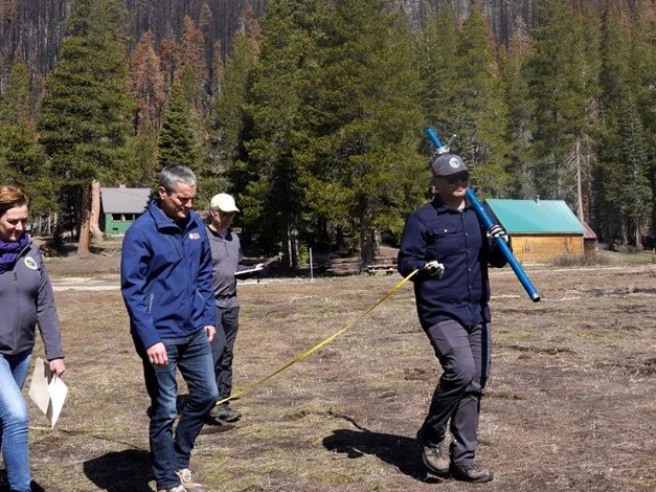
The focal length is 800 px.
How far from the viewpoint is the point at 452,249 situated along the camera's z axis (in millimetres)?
5653

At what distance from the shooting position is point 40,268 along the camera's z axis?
489cm

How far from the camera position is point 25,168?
2148 inches

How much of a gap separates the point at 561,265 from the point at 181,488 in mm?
36150

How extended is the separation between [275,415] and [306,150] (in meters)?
26.7

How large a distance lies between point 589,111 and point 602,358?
57031mm

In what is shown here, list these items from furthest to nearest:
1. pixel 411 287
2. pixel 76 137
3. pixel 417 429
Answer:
pixel 76 137
pixel 411 287
pixel 417 429

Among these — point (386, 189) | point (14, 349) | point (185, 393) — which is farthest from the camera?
point (386, 189)

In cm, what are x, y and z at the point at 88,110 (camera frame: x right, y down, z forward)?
(-1421, -804, 4680)

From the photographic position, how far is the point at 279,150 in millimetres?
38104

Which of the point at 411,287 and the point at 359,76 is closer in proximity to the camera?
the point at 411,287

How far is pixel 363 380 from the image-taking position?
9.61m

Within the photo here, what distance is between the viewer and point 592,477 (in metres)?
5.43

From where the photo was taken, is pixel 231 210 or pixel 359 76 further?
pixel 359 76

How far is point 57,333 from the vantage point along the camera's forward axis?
4.91 metres

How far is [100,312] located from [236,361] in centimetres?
867

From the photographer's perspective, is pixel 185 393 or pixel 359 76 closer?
pixel 185 393

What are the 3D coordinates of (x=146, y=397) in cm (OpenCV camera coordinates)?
(-205, 171, 904)

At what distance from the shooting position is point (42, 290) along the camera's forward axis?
489 centimetres

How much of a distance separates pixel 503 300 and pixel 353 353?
358 inches

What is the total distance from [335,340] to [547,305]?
6918 millimetres

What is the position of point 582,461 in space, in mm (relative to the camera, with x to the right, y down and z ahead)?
(1809, 1532, 5860)

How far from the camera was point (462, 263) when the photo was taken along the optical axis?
5655 mm
